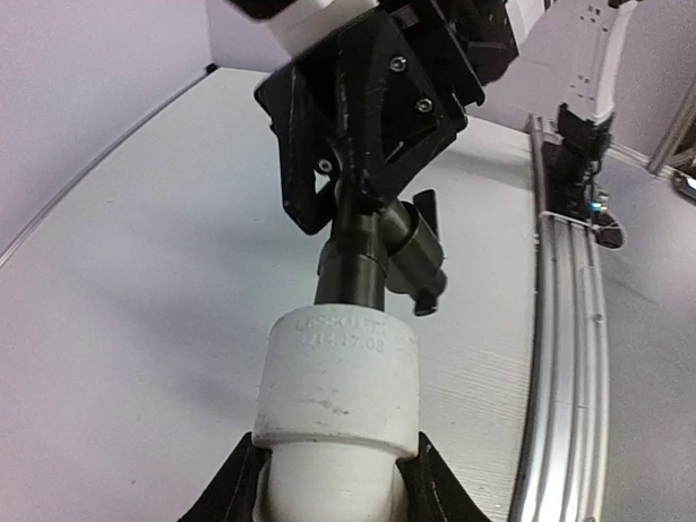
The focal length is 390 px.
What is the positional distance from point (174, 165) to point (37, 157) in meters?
0.241

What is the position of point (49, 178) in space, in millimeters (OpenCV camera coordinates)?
(-495, -134, 496)

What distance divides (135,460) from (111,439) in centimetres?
3.3

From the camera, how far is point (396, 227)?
0.423 feet

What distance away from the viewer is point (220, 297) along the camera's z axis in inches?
16.11

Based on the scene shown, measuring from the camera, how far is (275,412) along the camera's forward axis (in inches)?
2.83

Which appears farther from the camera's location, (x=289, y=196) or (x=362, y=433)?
(x=289, y=196)

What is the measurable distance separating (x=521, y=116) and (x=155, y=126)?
71.3 cm

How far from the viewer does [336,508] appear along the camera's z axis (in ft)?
0.206

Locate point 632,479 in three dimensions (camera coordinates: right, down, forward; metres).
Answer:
(0.300, 0.232, 0.285)

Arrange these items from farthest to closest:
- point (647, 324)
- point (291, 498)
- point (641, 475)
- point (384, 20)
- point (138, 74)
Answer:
1. point (138, 74)
2. point (647, 324)
3. point (641, 475)
4. point (384, 20)
5. point (291, 498)

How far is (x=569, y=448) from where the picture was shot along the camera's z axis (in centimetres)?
31.0

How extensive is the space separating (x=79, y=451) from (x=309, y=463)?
0.364 m

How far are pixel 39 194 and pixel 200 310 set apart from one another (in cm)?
39.2

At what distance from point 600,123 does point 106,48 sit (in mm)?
808

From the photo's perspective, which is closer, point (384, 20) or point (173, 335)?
point (384, 20)

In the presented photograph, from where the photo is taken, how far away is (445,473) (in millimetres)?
72

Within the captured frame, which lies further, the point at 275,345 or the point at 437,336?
the point at 437,336

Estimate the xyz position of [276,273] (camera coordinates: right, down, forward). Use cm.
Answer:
(-8.1, 1.4, 43.6)

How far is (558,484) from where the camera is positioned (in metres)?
0.288

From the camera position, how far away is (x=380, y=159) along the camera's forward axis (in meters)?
0.119

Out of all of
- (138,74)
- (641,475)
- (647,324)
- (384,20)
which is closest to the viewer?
(384,20)

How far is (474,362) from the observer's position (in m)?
0.380
